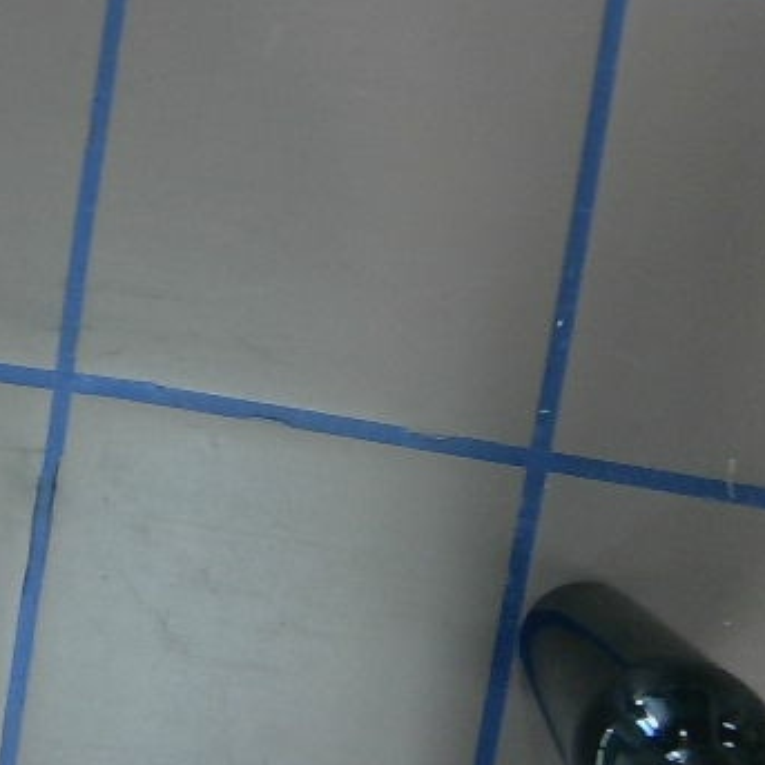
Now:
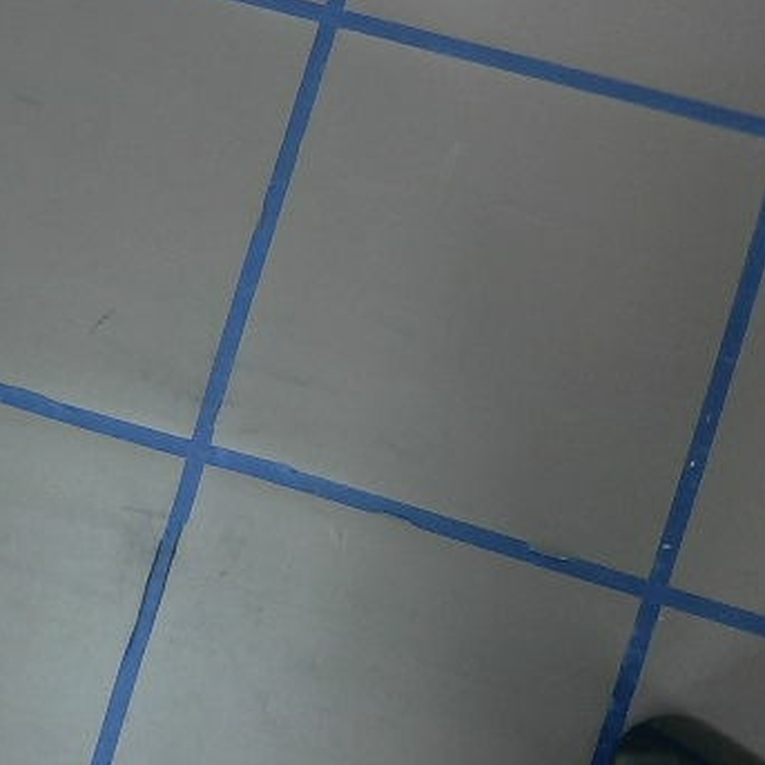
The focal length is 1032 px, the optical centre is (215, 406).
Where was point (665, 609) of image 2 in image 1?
[551, 476]
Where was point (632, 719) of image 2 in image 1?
[533, 591]
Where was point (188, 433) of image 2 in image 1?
[51, 364]
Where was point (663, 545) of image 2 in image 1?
[541, 410]
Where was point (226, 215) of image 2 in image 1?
[56, 136]
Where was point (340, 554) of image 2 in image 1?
[217, 464]
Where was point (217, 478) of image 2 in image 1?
[86, 405]
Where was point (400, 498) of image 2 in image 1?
[269, 400]
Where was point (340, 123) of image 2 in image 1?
[157, 22]
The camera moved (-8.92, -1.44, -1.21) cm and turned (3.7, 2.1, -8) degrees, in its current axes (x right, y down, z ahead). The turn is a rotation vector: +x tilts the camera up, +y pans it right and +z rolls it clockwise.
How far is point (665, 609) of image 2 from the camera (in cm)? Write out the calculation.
In image 1: (551, 476)
Lens distortion: small
Without the rotation = (551, 476) rotated by (-3.7, -2.1, 8) degrees = (495, 585)
Shift in x = 495 - 665 = -170 px
Pixels from centre = 495 - 215 = 280 px
Depth = (focal length * move right - pixels from centre * move ahead) / shift = (1032 * (-8.92) - 280 * (-1.21)) / (-170) = (-9205.44 - (-338.8)) / (-170) = -8866.64 / (-170) = 52.2 cm
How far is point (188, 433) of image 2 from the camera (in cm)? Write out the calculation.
In image 1: (51, 364)
Lens distortion: small
Without the rotation = (51, 364) rotated by (-3.7, -2.1, 8) degrees = (15, 405)
Shift in x = 15 - 188 = -173 px
Pixels from centre = 15 - 215 = -200 px
Depth = (focal length * move right - pixels from centre * move ahead) / shift = (1032 * (-8.92) - (-200) * (-1.21)) / (-173) = (-9205.44 - 242) / (-173) = -9447.44 / (-173) = 54.6 cm
